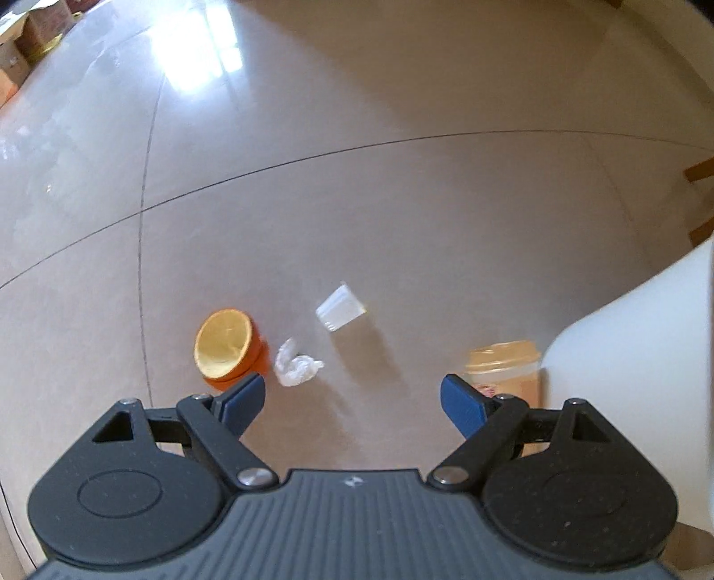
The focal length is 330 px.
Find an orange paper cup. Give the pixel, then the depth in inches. (227, 350), 13.6 in
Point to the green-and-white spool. no green-and-white spool in view
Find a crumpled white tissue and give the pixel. (295, 369)
